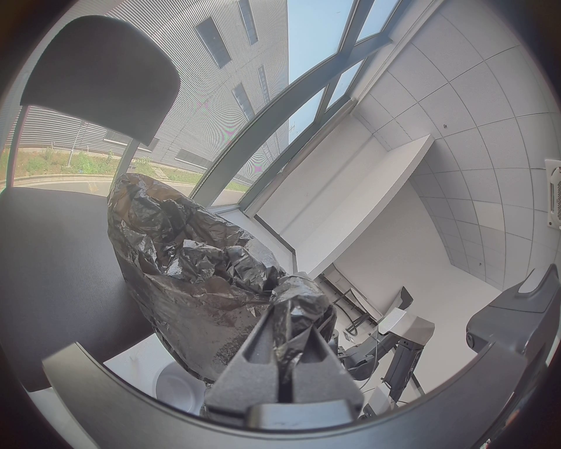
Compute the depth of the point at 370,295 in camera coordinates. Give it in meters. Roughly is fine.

2.71

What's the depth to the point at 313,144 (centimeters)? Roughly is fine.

236

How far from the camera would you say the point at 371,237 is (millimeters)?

2598

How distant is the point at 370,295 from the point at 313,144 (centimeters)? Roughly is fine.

315

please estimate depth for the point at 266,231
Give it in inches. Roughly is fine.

113

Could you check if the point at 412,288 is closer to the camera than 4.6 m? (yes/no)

Yes

